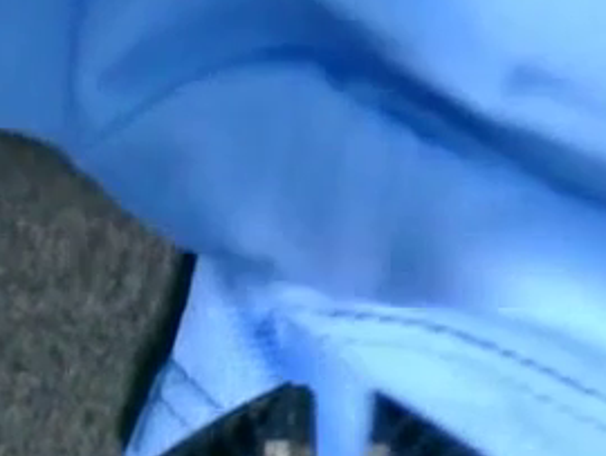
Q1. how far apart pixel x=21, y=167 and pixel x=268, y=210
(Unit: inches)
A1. 1.6 inches.

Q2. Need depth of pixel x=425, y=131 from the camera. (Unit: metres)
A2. 0.136 metres.

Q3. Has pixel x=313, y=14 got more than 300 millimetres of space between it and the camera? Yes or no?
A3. No.

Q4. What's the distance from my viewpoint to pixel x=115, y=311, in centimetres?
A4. 15.8 centimetres.

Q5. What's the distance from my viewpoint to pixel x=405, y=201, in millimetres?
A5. 135 millimetres.

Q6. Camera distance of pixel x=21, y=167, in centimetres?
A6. 15.3 centimetres.

